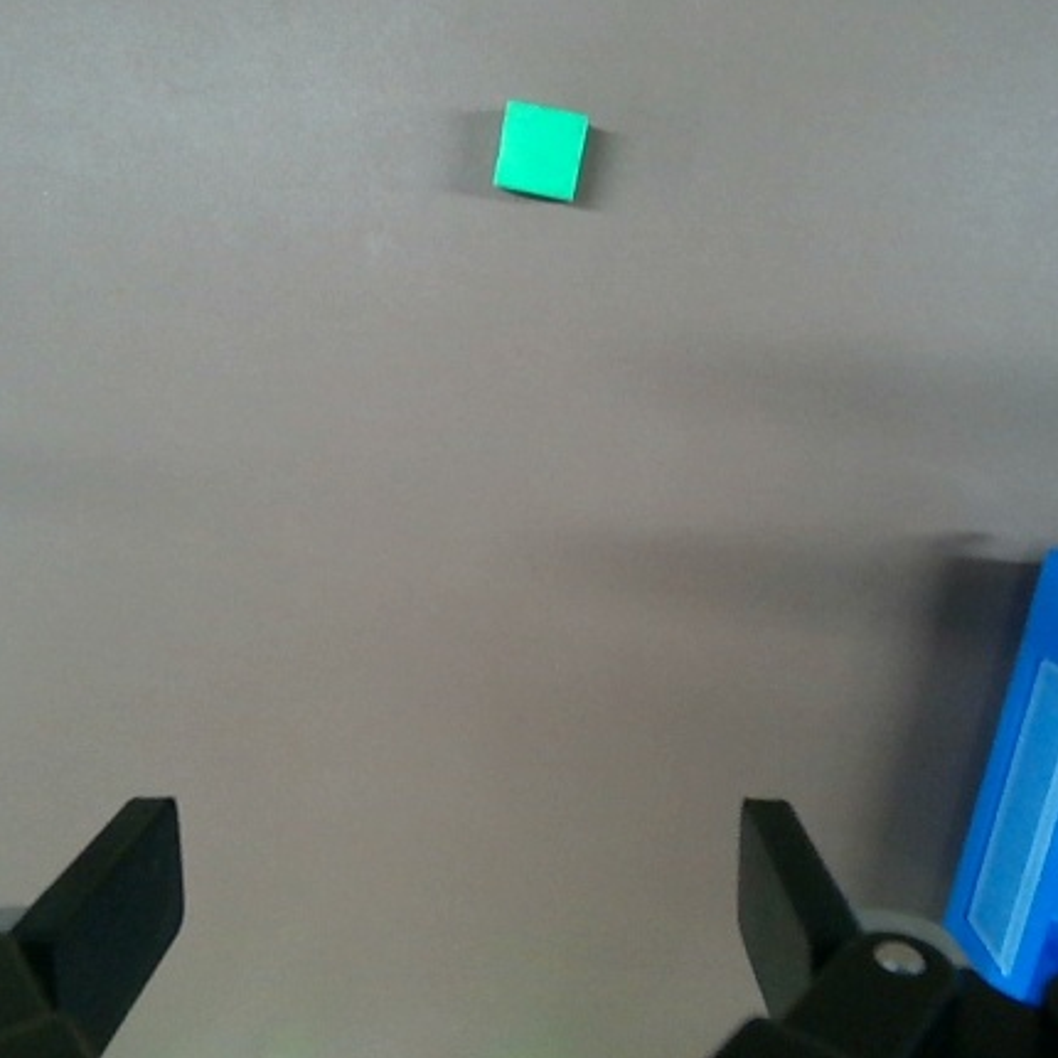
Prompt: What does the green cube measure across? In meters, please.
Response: Somewhere near 0.034 meters.

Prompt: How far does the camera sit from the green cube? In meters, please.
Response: Looks like 0.390 meters.

